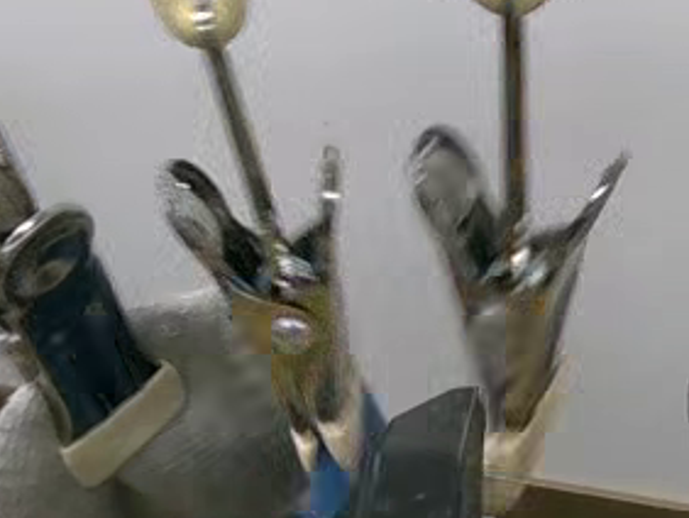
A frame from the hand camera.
The depth of point (211, 421) is 171mm.
The depth of point (462, 482) is 80mm.
The depth of point (167, 409) is 168mm.
The depth of point (96, 428) is 164mm.
The depth of point (250, 311) is 157mm.
